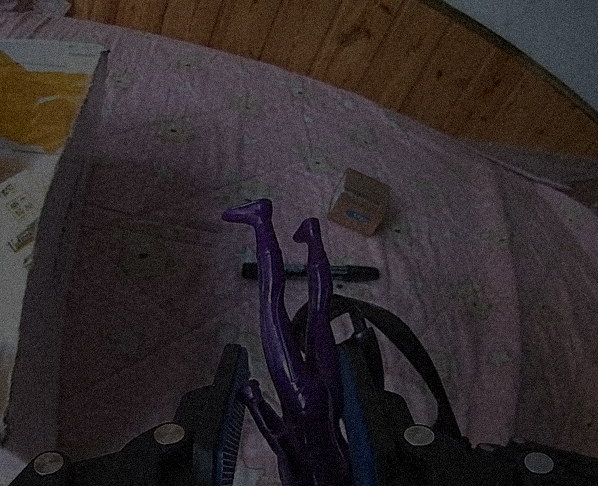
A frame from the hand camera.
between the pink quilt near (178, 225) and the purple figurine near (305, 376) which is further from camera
the pink quilt

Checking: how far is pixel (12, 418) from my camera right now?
101 mm

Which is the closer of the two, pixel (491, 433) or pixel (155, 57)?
pixel (491, 433)

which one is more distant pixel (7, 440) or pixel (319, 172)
pixel (319, 172)

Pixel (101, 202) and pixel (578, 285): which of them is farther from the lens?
pixel (578, 285)

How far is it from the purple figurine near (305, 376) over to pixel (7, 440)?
105 mm

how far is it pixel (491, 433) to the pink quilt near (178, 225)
348 mm

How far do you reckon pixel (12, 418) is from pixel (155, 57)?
593 mm

